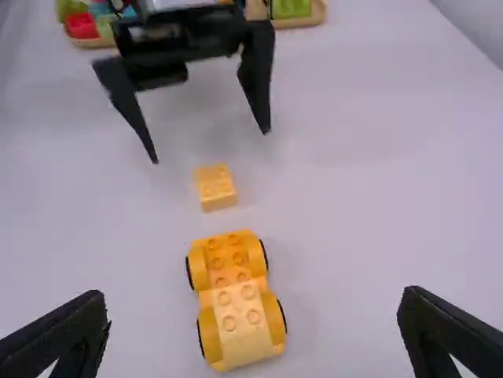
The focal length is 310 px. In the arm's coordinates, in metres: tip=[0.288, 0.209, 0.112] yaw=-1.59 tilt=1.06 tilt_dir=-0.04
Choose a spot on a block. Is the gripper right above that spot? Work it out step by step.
Block: pixel (214, 179)
Spot straight below the gripper: (247, 356)
Gap right in the picture ≈ -0.031 m
Gap up in the picture ≈ 0.144 m
Picture right, in the arm's axes = (cos(yaw), sin(yaw)) = (cos(-1.59), sin(-1.59)) = (-0.019, -1.000)
Picture up, in the arm's axes = (-sin(yaw), cos(yaw)) = (1.000, -0.019)
Move = gap right × picture right + gap up × picture up = -0.031 × (-0.019, -1.000) + 0.144 × (1.000, -0.019) = (0.145, 0.028) m
Target = tip + move = (0.288, 0.209) + (0.145, 0.028) = (0.433, 0.237) m
Distance to move = √(0.145² + 0.028²) = 0.148 m
Lined up (within 0.02 m)? 0.148 ≥ 0.02, so no
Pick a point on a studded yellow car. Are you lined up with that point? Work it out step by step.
Studded yellow car: pixel (241, 324)
Spot straight below the gripper: (247, 356)
Gap right in the picture ≈ -0.004 m
Gap up in the picture ≈ 0.017 m
Picture right, in the arm's axes = (cos(yaw), sin(yaw)) = (cos(-1.59), sin(-1.59)) = (-0.019, -1.000)
Picture up, in the arm's axes = (-sin(yaw), cos(yaw)) = (1.000, -0.019)
Move = gap right × picture right + gap up × picture up = -0.004 × (-0.019, -1.000) + 0.017 × (1.000, -0.019) = (0.017, 0.004) m
Target = tip + move = (0.288, 0.209) + (0.017, 0.004) = (0.305, 0.213) m
Distance to move = √(0.017² + 0.004²) = 0.017 m
Lined up (within 0.02 m)? 0.017 < 0.02, so yes
